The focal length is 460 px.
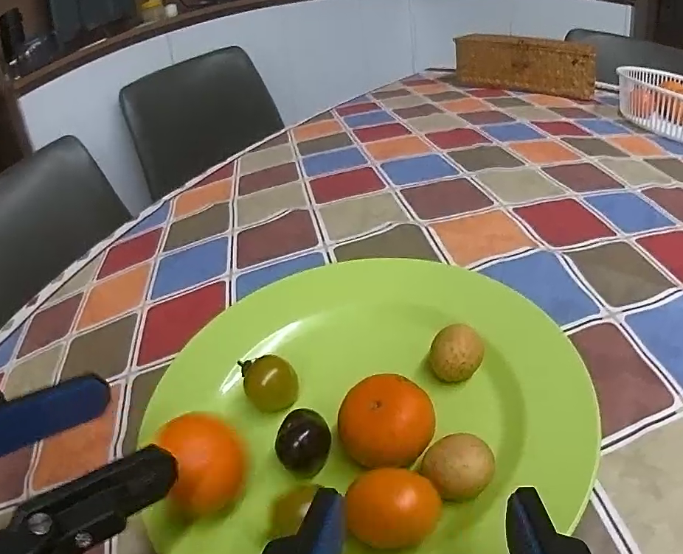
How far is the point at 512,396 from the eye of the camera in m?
0.195

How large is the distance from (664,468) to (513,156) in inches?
14.93

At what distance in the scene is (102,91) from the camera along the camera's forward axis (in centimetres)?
85.1

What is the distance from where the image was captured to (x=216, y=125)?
100.9 cm

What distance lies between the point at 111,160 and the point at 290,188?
67.0 centimetres

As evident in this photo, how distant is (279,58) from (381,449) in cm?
131.4

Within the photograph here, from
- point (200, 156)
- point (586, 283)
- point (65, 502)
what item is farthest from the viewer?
point (200, 156)

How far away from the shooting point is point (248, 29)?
1.121m

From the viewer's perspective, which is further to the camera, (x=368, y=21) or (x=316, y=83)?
(x=368, y=21)

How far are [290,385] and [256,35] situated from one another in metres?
1.219

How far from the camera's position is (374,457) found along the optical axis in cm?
16.8

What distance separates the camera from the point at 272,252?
0.362 meters

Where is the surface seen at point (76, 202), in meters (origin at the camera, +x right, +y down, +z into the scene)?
(-0.488, -0.159, 0.730)

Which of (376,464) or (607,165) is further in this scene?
(607,165)

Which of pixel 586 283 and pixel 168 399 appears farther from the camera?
pixel 586 283

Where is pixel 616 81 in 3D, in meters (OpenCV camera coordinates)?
(0.607, -0.506, 0.869)

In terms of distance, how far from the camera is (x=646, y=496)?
146mm

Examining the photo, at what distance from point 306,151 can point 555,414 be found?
0.464 m

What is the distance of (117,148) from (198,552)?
97.5 cm

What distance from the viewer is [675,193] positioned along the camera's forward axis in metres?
0.369

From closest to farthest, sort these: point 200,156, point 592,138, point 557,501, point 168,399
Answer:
point 557,501 < point 168,399 < point 592,138 < point 200,156

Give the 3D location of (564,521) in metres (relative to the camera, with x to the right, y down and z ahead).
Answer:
(0.079, 0.086, 0.131)

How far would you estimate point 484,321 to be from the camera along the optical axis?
0.233 metres
